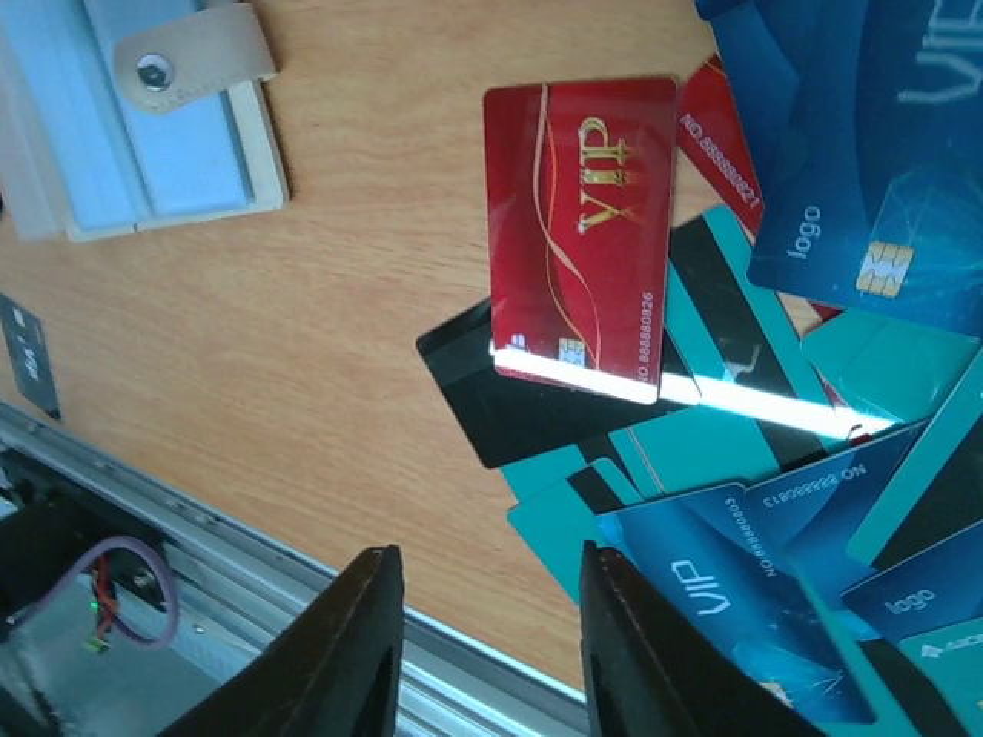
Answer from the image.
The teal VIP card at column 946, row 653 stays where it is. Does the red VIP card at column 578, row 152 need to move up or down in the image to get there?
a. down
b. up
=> a
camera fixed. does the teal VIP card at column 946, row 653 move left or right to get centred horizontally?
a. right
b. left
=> b
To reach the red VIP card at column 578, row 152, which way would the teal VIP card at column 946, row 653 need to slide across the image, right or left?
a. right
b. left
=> b
